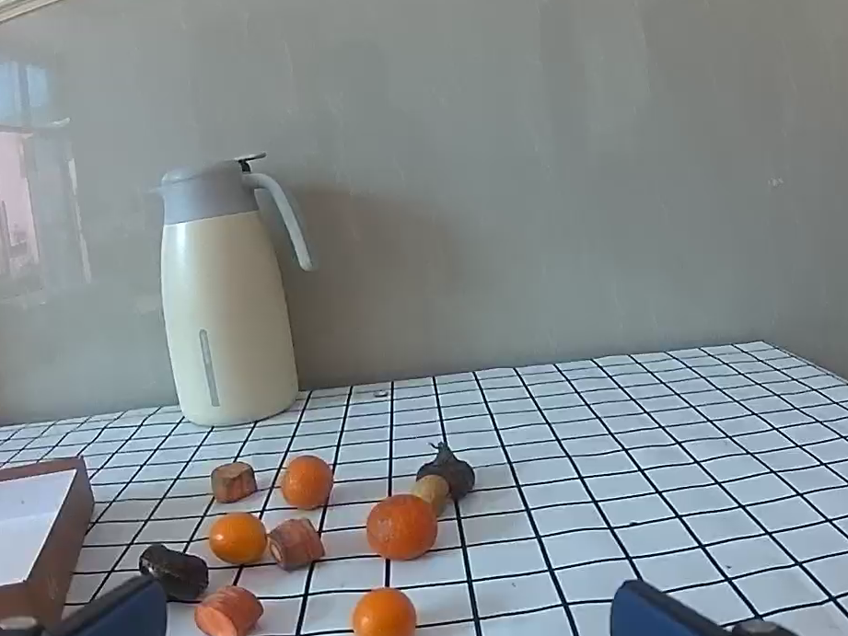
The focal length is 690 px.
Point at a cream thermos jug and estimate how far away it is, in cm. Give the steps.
Pixel: (226, 318)
Edges: (230, 160), (246, 421)
Apparent size = √((246 - 230)² + (421 - 160)²) = 261 px
Real size ≈ 26.2 cm
Distance from the camera = focal length × real size / apparent size = 690 × 26.2 / 261 = 69.3 cm
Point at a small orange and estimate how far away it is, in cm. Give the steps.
Pixel: (385, 618)
Edges: (353, 618), (415, 618)
Apparent size = 415 - 353 = 62 px
Real size ≈ 3.0 cm
Distance from the camera = focal length × real size / apparent size = 690 × 3.0 / 62 = 33.4 cm
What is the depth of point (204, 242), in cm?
63.4
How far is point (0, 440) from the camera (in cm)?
73.0
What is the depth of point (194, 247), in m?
0.636
